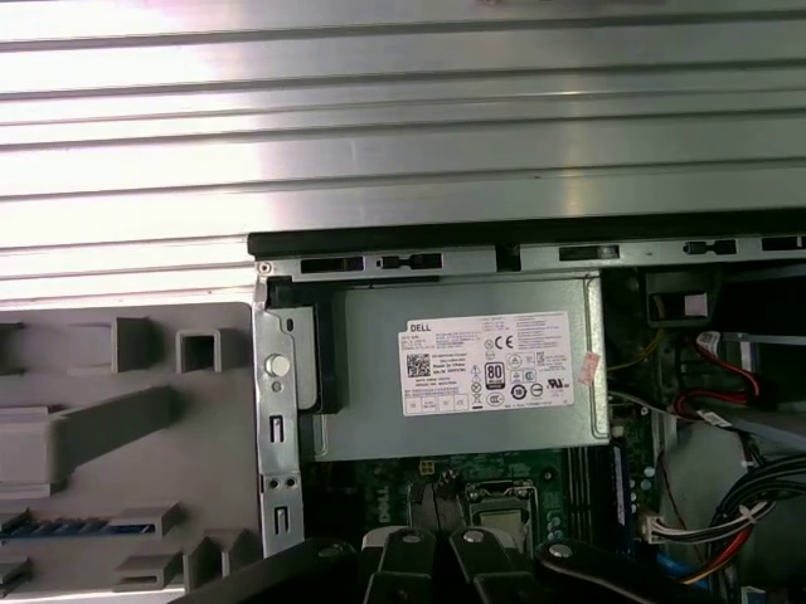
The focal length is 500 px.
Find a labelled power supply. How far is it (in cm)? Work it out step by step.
Location: (459, 378)
Opposite edges: (344, 369), (602, 353)
Size in pixels = sqrt((602 - 344)^2 + (369 - 353)^2) = 258 px
Actual size ≈ 11.6 cm
Depth = focal length * actual size / size in pixels = 500 * 11.6 / 258 = 22.5 cm
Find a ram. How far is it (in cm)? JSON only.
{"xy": [57, 527], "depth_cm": 35.3}
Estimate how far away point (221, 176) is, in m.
0.381
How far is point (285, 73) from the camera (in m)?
0.385
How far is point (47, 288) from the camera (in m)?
0.376
